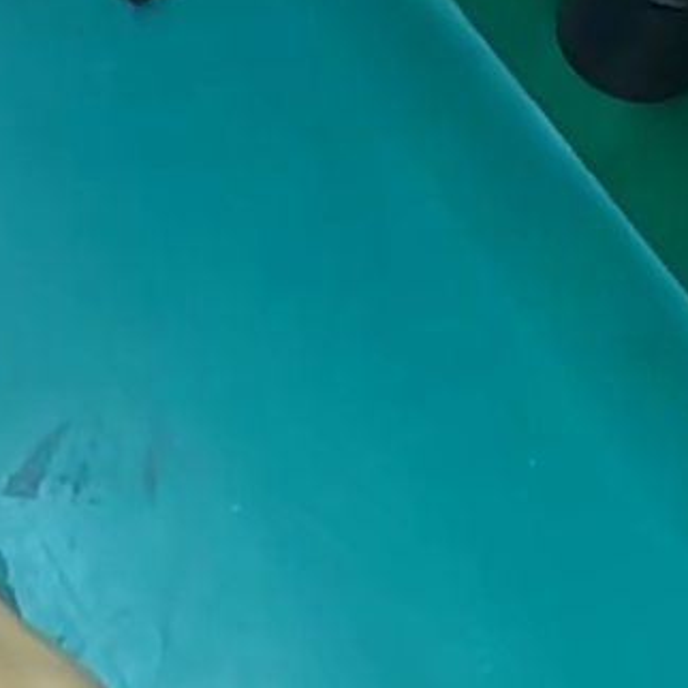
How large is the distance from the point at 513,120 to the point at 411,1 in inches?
2.16

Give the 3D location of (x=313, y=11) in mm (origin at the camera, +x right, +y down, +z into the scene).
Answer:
(-10, -110, 412)

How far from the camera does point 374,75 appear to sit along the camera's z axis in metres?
0.399

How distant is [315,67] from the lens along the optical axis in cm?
40.4

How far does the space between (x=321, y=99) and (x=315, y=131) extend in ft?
0.039

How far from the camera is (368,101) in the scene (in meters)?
0.396

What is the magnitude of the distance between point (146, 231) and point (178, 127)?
3.6 centimetres

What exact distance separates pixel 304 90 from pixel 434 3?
0.052m

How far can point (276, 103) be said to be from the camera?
40.0 cm

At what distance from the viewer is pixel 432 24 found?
40.1 cm

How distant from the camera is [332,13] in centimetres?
40.9

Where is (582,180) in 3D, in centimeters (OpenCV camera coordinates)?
(7.4, -5.1, 38.6)

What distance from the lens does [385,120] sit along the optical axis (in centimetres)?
39.4

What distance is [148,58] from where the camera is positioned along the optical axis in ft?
1.319

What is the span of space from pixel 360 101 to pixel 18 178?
10.9 cm

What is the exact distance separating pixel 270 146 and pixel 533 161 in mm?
83

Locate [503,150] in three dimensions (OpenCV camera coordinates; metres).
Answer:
(0.050, -0.060, 0.389)

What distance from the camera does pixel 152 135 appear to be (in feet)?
1.300
